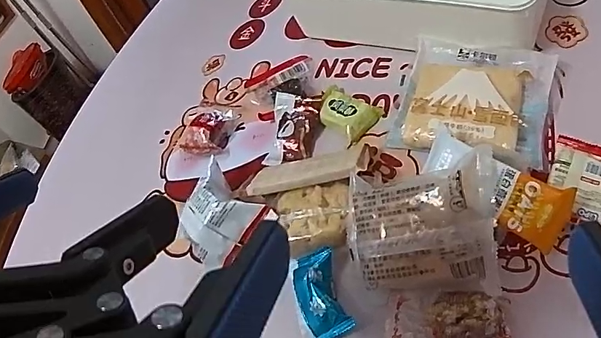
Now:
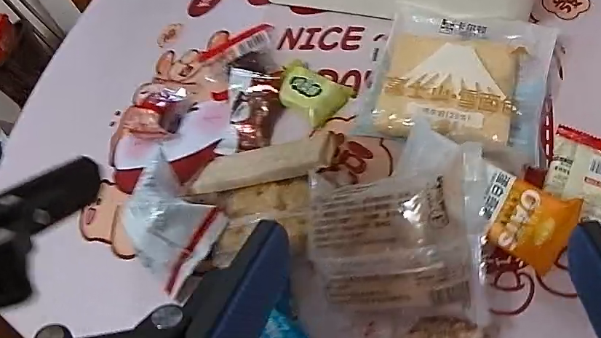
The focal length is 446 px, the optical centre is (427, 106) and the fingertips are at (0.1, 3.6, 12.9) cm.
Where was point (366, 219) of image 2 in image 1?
[398, 206]
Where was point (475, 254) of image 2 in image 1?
[488, 235]
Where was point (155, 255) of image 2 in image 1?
[209, 248]
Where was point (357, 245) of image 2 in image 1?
[391, 229]
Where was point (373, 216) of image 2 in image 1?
[404, 204]
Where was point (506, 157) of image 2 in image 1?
[513, 161]
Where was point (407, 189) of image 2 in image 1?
[432, 181]
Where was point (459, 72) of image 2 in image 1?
[474, 93]
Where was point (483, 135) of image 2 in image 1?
[494, 143]
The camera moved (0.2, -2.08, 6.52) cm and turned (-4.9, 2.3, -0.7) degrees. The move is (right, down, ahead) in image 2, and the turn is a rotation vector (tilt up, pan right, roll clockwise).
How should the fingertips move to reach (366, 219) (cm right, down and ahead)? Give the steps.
In image 1: (398, 206)
Lens distortion: small
Corrected for the turn = (398, 206) rotated by (4.9, -2.3, 0.7) degrees = (380, 166)
Parallax in y = 166 - 219 = -53 px
Pixels from centre = 166 - 106 = 60 px
Depth = (focal length · move down - pixels from centre · move ahead) / parallax = (446 · (-2.08) - 60 · 6.52) / (-53) = (-927.68 - 391.2) / (-53) = -1318.88 / (-53) = 24.9 cm
Right of the camera ≈ -3.5 cm
Down from the camera ≈ 6.5 cm
From the fingertips = (right, down, depth) - fingertips = (-3.5, 6.5, 24.9) - (0.1, 3.6, 12.9) = (-3.6, 2.9, 12.0) cm
Between the fingers? no
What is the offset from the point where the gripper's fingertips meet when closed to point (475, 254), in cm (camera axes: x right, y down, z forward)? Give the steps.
In image 1: (488, 235)
Lens distortion: small
Corrected for the turn = (488, 235) rotated by (4.9, -2.3, 0.7) degrees = (467, 195)
Parallax in y = 195 - 254 = -59 px
Pixels from centre = 195 - 106 = 89 px
Depth = (focal length · move down - pixels from centre · move ahead) / parallax = (446 · (-2.08) - 89 · 6.52) / (-59) = (-927.68 - 580.28) / (-59) = -1507.96 / (-59) = 25.6 cm
Right of the camera ≈ 2.9 cm
Down from the camera ≈ 8.9 cm
From the fingertips = (right, down, depth) - fingertips = (2.9, 8.9, 25.6) - (0.1, 3.6, 12.9) = (2.8, 5.3, 12.7) cm
Between the fingers? no
